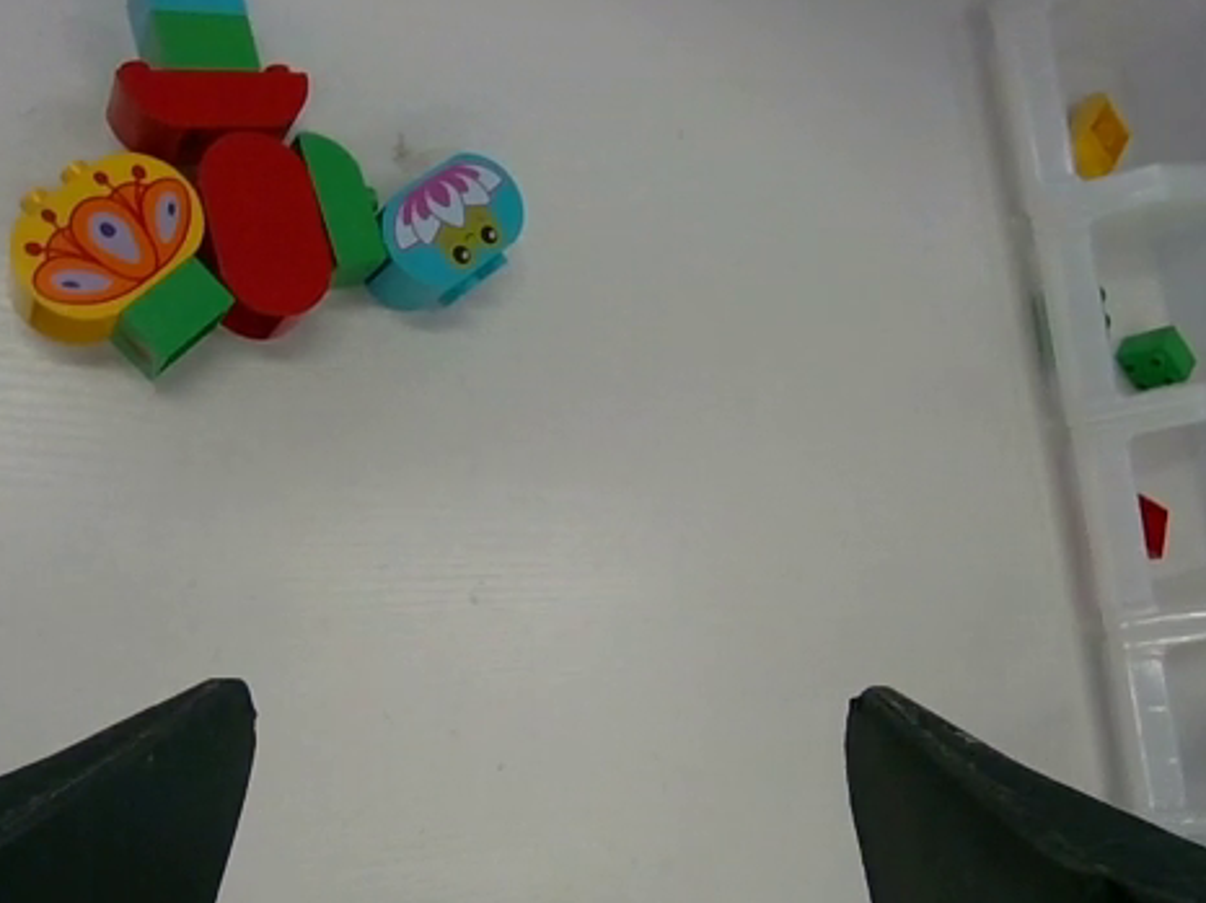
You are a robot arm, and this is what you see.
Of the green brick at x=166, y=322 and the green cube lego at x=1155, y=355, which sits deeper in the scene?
the green cube lego
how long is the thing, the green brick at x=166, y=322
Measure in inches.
1.5 inches
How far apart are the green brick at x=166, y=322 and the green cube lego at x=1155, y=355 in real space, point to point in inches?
22.4 inches
